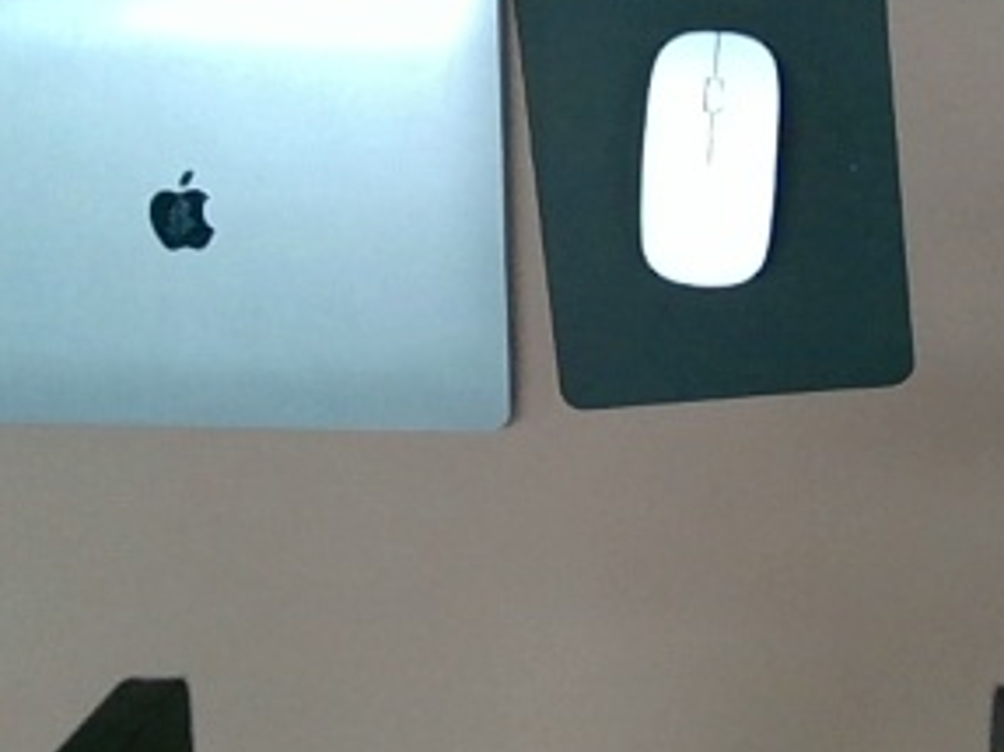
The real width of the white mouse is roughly 5.6 cm.
